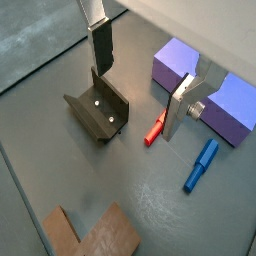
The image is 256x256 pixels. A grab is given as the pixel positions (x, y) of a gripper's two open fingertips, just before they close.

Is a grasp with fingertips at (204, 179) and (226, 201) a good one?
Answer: No

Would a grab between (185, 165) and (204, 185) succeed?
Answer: Yes

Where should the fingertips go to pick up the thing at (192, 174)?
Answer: [[190, 157], [210, 176]]

